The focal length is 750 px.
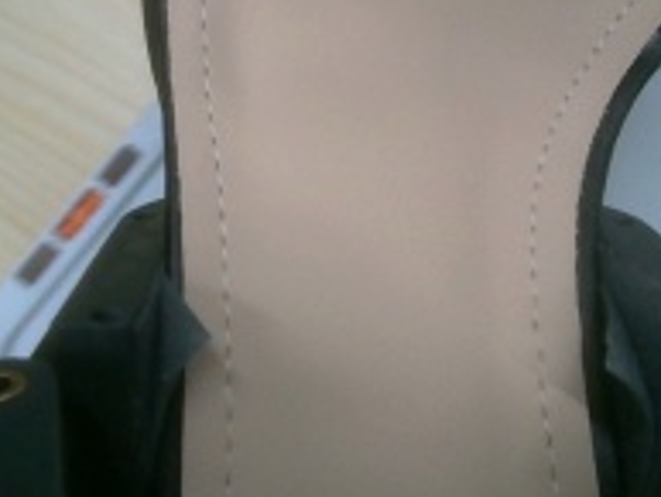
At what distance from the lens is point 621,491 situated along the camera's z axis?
0.080 m

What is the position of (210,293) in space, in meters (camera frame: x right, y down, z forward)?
(-0.013, 0.005, 0.083)

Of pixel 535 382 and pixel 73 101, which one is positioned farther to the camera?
pixel 73 101

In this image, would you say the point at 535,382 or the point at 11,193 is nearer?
the point at 535,382

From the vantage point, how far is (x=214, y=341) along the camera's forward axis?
0.083 meters

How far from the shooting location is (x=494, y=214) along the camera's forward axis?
0.085 meters

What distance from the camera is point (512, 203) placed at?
3.36 inches

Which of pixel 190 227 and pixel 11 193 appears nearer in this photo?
pixel 190 227

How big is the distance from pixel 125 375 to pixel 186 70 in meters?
0.036

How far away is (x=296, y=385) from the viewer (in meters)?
0.083

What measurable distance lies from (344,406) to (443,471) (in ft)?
0.041

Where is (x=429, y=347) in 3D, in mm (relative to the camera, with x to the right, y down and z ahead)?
(11, 11, 84)

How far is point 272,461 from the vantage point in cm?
8.1

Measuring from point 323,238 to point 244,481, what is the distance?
0.027m

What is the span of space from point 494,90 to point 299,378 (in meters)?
0.039

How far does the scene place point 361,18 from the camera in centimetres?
8.5

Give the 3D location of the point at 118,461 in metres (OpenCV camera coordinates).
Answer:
(-0.020, 0.020, 0.072)

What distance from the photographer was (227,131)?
0.278 feet

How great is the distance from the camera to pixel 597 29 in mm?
86
